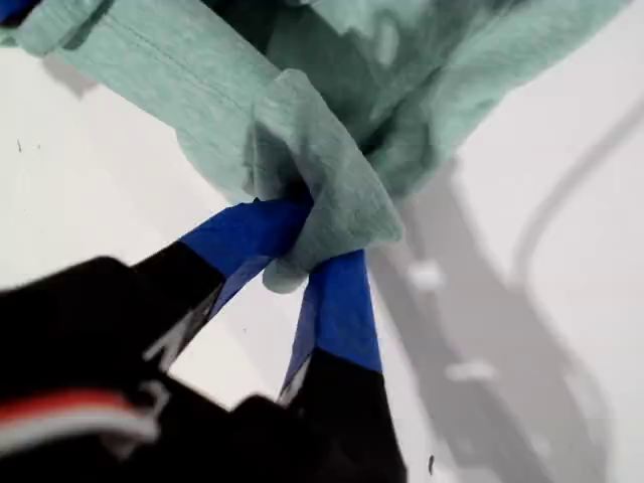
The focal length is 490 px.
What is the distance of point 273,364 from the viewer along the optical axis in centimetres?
28.1
